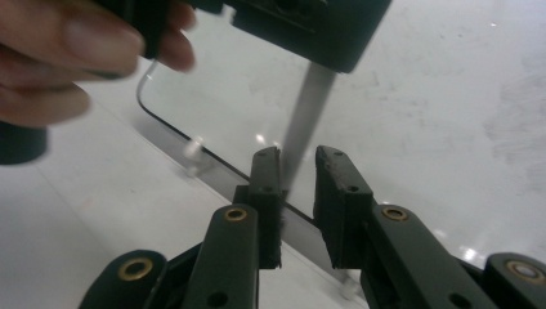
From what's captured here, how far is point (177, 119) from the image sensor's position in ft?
0.92

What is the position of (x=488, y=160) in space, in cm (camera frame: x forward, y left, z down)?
(18.2, -14.2, 0.4)

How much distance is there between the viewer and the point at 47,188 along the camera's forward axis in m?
0.24

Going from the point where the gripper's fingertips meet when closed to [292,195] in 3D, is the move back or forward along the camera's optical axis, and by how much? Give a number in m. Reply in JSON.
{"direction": "forward", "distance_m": 0.105}

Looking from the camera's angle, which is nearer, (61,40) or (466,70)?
(61,40)

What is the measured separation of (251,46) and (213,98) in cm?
6.5

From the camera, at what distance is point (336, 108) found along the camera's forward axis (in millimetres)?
229

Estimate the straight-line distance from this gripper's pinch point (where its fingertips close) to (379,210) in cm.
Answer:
4.5

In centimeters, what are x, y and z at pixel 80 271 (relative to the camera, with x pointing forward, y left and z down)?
(18.7, 12.9, 7.9)

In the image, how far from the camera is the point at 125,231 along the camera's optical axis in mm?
215

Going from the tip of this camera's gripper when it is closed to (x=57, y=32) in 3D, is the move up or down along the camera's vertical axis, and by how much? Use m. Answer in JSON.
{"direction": "up", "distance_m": 0.037}

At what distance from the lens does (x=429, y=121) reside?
202mm

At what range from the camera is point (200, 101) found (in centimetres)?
27.8

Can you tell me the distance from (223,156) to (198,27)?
0.539 ft

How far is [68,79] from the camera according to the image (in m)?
0.10

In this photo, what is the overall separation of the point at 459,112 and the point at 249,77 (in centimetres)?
17.6

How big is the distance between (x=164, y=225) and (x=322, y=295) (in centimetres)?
13.2

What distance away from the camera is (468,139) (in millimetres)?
190

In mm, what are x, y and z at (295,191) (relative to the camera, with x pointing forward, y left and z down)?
(218, -18, 29)

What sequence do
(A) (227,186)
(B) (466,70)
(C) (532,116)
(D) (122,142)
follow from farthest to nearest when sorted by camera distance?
(D) (122,142) > (A) (227,186) > (B) (466,70) > (C) (532,116)

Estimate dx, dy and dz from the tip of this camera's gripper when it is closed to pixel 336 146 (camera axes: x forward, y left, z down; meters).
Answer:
(0.106, -0.041, -0.013)

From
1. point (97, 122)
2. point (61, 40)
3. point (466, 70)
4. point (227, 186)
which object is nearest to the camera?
point (61, 40)

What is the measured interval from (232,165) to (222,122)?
0.04m

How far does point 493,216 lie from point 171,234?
0.726 feet

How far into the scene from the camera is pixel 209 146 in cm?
25.7

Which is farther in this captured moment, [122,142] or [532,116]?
[122,142]
